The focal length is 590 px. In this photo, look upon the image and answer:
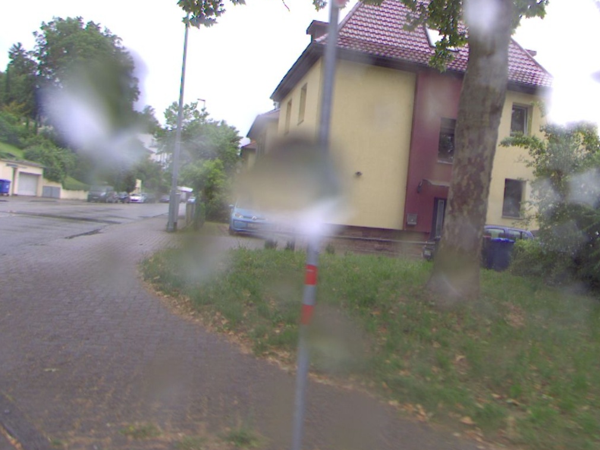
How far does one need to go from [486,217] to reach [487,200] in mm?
214

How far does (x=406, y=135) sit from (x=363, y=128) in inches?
66.7

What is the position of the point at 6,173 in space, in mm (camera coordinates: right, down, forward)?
(-25112, -4350, 55274)

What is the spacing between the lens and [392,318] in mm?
6541

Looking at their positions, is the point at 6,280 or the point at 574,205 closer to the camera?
the point at 6,280

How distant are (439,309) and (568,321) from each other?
1.83 metres

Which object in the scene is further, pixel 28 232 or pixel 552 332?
pixel 28 232

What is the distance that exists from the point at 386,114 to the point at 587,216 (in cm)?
1172

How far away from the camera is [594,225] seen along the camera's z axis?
34.5ft

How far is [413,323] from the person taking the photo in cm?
632

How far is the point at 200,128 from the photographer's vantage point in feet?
126

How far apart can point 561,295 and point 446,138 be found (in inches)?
609

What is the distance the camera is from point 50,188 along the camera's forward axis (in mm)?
65172

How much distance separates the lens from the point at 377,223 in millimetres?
21642

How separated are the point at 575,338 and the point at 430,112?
16088 mm

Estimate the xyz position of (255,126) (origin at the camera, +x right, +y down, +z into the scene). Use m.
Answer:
(-2.86, -6.48, 40.82)

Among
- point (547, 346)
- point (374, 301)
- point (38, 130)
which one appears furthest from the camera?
point (38, 130)

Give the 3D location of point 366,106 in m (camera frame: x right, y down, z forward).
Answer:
(2.48, -4.21, 21.43)

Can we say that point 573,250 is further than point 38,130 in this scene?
No

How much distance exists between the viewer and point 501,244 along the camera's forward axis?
1523cm

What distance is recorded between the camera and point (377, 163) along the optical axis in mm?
21449

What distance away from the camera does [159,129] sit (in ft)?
130

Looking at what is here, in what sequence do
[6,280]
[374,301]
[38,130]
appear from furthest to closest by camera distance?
[38,130]
[6,280]
[374,301]
